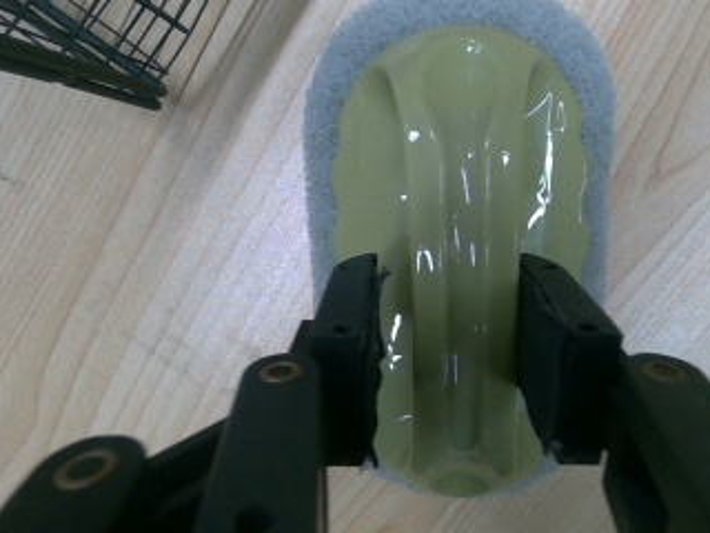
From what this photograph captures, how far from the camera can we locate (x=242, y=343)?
16.5 cm

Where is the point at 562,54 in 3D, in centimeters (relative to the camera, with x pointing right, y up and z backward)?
(4.7, 4.8, -10.5)

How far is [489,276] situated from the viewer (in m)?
0.088

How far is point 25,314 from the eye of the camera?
0.177m

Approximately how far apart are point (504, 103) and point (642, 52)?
0.227ft

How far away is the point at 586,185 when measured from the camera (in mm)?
103

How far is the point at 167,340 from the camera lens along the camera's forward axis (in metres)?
0.170

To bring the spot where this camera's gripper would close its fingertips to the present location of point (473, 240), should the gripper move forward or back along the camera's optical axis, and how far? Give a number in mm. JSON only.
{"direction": "back", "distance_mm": 24}

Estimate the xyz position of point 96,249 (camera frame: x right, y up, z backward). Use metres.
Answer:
(-0.086, 0.006, -0.168)

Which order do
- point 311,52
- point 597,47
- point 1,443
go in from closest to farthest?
point 597,47
point 311,52
point 1,443

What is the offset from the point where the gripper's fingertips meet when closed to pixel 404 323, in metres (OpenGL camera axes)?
(-0.010, -0.005, 0.017)

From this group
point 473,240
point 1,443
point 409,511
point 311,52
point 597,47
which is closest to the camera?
point 473,240

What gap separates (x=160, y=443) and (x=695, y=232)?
18.8cm

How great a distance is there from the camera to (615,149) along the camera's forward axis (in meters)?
0.129

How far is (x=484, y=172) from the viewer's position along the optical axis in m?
0.086

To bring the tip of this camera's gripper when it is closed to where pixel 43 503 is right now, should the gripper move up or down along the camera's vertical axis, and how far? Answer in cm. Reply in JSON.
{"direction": "down", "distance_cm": 1.9}

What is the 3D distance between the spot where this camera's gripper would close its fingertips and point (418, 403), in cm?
2.8

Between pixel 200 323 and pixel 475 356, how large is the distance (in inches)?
4.22

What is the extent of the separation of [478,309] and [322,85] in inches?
3.01

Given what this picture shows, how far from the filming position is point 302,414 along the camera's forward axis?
0.064 metres

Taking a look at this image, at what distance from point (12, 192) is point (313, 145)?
0.361 feet

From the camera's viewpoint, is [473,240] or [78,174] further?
[78,174]

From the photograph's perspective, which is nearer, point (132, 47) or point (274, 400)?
point (274, 400)

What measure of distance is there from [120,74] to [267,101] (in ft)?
0.132

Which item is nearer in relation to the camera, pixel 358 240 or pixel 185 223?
pixel 358 240

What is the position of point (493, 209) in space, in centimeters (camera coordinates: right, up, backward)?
(2.6, 1.0, -8.6)

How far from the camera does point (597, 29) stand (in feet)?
0.395
